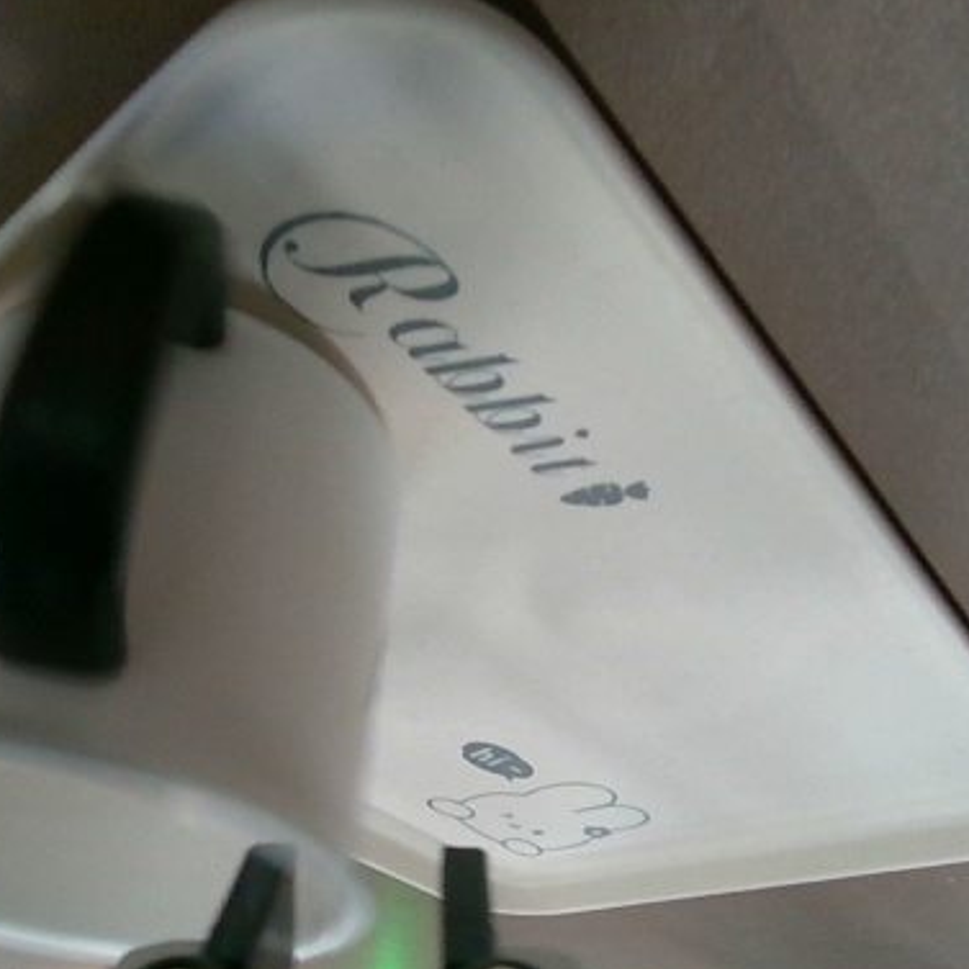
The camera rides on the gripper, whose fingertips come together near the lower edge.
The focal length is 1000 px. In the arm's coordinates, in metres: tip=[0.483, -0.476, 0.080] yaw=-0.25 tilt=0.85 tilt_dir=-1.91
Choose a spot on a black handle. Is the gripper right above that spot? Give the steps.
Black handle: pixel (140, 284)
Going straight down, the gripper lands at: (413, 535)
Error right in the image ≈ -0.031 m
Error up in the image ≈ 0.086 m
Image right, in the arm's axes = (cos(yaw), sin(yaw)) = (cos(-0.25), sin(-0.25)) = (0.969, -0.247)
Image up, in the arm's axes = (-sin(yaw), cos(yaw)) = (0.247, 0.969)
Move = error right × image right + error up × image up = -0.031 × (0.969, -0.247) + 0.086 × (0.247, 0.969) = (-0.009, 0.091) m
Goal = tip + move = (0.483, -0.476) + (-0.009, 0.091) = (0.474, -0.385) m
Distance to move = √((-0.009)² + 0.091²) = 0.091 m
Lined up (within 0.02 m)? 0.091 ≥ 0.02, so no
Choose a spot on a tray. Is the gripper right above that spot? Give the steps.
Tray: pixel (682, 674)
Going straight down, the gripper lands at: (413, 535)
Error right in the image ≈ 0.067 m
Error up in the image ≈ -0.050 m
Image right, in the arm's axes = (cos(yaw), sin(yaw)) = (cos(-0.25), sin(-0.25)) = (0.969, -0.247)
Image up, in the arm's axes = (-sin(yaw), cos(yaw)) = (0.247, 0.969)
Move = error right × image right + error up × image up = 0.067 × (0.969, -0.247) + (-0.050) × (0.247, 0.969) = (0.053, -0.065) m
Goal = tip + move = (0.483, -0.476) + (0.053, -0.065) = (0.536, -0.541) m
Distance to move = √(0.053² + (-0.065)²) = 0.084 m
Lined up (within 0.02 m)? 0.084 ≥ 0.02, so no
